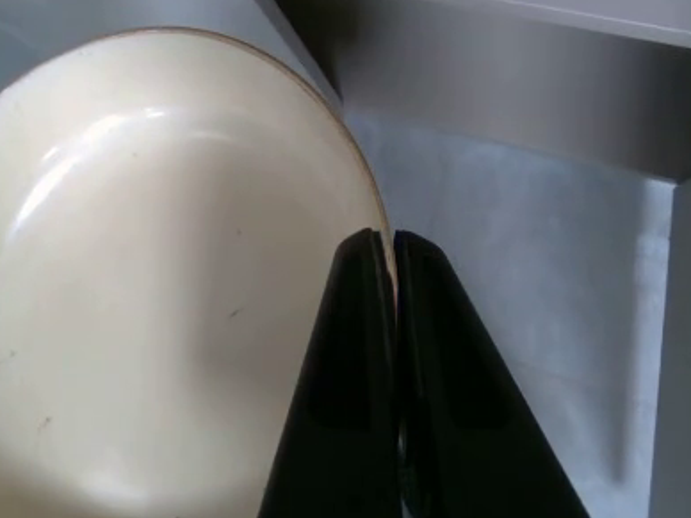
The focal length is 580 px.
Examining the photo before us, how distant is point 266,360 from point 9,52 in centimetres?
70.5

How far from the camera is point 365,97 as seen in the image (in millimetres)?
740

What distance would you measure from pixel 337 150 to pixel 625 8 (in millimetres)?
303

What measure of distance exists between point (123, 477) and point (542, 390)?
654 mm

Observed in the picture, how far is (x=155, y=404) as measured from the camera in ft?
0.557

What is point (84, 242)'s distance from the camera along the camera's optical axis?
0.179 m

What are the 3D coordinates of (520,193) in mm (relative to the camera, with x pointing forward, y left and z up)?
(742, -223, 83)

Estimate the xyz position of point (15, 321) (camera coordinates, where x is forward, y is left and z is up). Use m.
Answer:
(0.177, 0.101, -0.019)

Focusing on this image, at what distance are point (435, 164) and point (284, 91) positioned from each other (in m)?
0.637

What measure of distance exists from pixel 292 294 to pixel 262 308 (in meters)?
0.010

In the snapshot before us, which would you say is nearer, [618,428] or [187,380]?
[187,380]

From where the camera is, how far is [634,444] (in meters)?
0.696

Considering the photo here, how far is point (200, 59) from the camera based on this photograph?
0.522 feet

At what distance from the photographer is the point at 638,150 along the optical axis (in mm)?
604

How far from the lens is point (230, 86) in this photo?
0.529ft

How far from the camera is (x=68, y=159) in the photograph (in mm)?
180

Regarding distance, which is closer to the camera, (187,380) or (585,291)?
(187,380)

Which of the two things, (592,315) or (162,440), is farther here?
(592,315)

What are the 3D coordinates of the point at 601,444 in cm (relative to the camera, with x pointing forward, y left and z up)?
(70.9, -31.4, -22.8)

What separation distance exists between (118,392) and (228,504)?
4.7 cm

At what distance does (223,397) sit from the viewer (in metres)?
0.166
